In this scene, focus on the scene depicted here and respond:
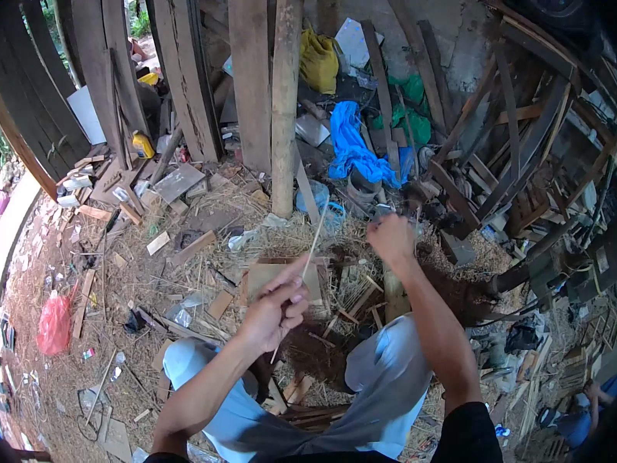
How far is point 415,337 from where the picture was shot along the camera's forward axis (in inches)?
13.79

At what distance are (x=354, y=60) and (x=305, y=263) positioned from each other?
1.022 meters

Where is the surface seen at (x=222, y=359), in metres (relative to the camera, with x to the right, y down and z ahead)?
(-0.113, 0.174, 0.271)

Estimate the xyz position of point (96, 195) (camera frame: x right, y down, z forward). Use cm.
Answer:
(-136.3, -21.9, 105.4)

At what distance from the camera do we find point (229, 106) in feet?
3.712

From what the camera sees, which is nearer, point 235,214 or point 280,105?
point 280,105

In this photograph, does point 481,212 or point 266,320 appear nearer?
point 266,320

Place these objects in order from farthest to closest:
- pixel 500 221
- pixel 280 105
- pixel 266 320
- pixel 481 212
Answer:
pixel 500 221
pixel 481 212
pixel 280 105
pixel 266 320

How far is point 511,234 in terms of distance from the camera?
1.150m

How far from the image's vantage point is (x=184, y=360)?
30.4 centimetres

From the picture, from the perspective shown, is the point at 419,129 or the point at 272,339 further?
the point at 419,129

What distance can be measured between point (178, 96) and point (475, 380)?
4.671 feet

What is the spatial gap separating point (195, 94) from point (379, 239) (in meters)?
1.027

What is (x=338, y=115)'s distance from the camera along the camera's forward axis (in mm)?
891

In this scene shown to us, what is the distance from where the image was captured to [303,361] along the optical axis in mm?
735

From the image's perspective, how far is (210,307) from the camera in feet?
2.724

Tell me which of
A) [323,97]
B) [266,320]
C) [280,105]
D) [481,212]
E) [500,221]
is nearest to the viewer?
[266,320]

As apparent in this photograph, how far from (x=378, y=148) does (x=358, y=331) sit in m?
0.884

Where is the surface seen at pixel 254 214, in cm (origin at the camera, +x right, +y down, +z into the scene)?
(-24.0, -7.5, 103.4)

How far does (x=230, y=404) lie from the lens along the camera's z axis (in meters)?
0.329

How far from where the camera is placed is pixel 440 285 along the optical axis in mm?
826

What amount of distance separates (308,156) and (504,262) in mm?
1168

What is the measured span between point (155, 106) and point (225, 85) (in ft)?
1.778
